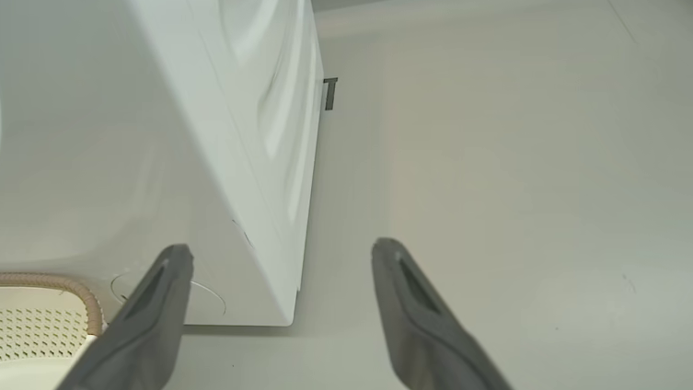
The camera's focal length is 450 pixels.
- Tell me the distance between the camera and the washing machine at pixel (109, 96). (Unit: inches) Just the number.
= 8.7
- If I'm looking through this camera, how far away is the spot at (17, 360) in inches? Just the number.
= 18.5
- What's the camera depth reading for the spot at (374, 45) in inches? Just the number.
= 29.5
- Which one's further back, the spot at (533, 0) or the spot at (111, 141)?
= spot at (533, 0)
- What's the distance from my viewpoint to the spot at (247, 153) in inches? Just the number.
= 12.8
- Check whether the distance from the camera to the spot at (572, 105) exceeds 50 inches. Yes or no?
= no
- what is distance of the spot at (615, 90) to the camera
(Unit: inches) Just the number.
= 24.1
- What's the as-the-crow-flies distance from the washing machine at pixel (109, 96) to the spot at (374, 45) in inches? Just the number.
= 23.2
